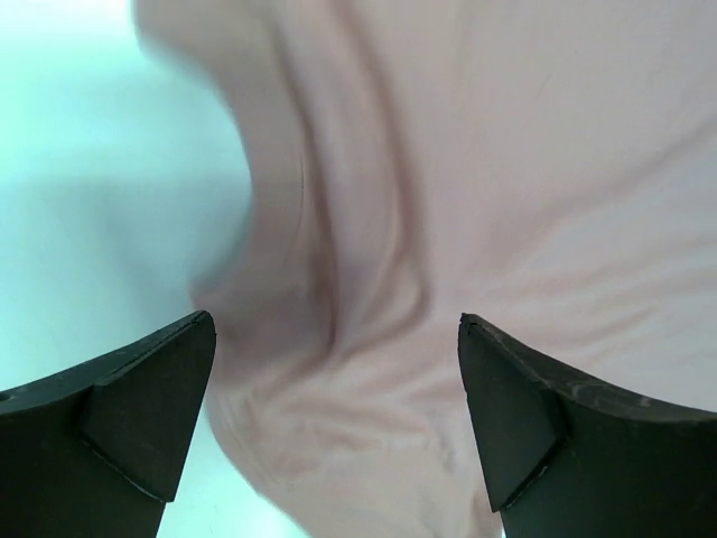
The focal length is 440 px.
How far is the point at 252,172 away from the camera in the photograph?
7.60 inches

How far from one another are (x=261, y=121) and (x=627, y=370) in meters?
0.32

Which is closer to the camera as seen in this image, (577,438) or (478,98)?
(577,438)

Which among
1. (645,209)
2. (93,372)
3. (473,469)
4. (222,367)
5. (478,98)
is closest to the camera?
(93,372)

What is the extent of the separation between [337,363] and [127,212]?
0.447 feet

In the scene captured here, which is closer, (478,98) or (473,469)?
(478,98)

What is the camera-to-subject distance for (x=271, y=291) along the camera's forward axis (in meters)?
0.22

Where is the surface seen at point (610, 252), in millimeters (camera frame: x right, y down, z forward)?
(160, -13, 268)

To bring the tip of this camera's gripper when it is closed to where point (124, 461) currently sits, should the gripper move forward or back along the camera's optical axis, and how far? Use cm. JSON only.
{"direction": "back", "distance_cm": 5.8}

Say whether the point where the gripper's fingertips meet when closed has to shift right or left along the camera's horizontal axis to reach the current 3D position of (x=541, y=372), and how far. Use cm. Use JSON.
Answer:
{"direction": "right", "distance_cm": 4.5}

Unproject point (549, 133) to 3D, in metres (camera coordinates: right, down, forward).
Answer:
(0.100, -0.070, 0.220)

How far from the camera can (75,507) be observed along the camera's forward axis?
3.03 inches

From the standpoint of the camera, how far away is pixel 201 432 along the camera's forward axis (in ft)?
0.84

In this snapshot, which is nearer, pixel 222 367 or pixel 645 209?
pixel 222 367

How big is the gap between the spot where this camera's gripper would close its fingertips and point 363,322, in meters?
0.10

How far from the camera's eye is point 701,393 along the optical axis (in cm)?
37.1

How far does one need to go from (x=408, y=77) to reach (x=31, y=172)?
0.520 feet

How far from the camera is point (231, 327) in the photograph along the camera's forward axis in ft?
0.74

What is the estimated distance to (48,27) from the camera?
0.501ft

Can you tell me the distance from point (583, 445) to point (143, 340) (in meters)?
0.10

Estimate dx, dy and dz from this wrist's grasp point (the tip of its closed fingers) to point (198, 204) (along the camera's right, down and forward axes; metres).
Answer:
(-0.062, -0.047, 0.045)

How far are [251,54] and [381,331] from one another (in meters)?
0.15

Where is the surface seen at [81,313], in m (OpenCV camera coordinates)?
(-0.126, 0.019, 0.204)

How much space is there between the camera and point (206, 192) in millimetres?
192

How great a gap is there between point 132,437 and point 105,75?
0.14m

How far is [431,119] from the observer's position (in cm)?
20.1

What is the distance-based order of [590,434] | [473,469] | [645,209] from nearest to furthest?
[590,434] → [645,209] → [473,469]
